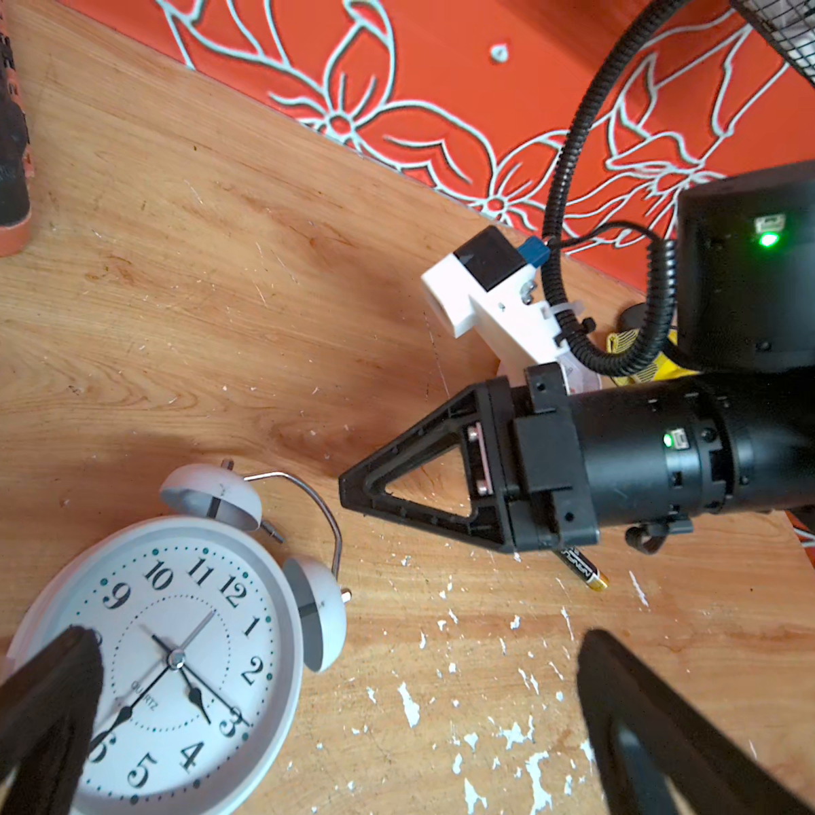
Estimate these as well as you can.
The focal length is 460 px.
Would the gripper have to move left or right to meet the white round twin-bell alarm clock at (176, 663)? Reply in plain English.
For the white round twin-bell alarm clock at (176, 663), it's left.
What's the distance from my viewpoint to the white round twin-bell alarm clock at (176, 663)? Reply in plain English.
17.4 centimetres, roughly.
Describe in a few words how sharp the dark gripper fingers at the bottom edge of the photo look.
Blurry and out of focus
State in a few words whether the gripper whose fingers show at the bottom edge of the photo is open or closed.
Open, fingers spread apart
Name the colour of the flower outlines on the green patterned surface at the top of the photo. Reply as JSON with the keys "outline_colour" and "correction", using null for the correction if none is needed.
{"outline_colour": "white", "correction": "The patterned surface is red-orange, not green."}
